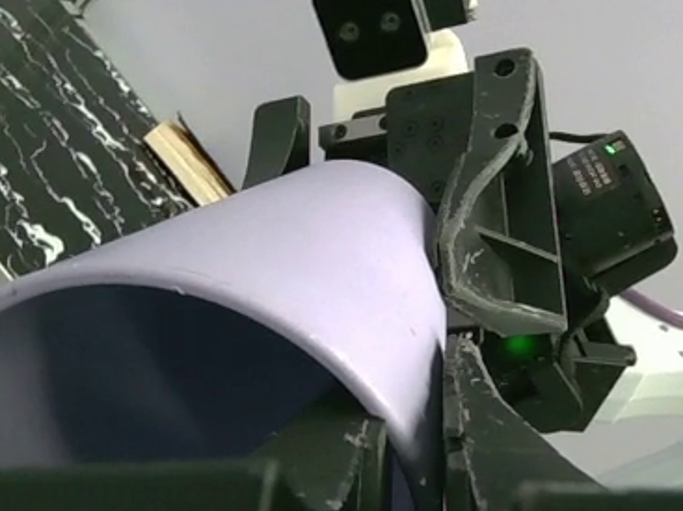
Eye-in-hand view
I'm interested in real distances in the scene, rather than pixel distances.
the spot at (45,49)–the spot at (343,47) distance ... 59.6 cm
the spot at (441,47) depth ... 29.7 cm
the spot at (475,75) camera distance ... 25.4 cm
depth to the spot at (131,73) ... 96.5 cm
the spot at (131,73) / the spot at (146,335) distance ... 87.2 cm
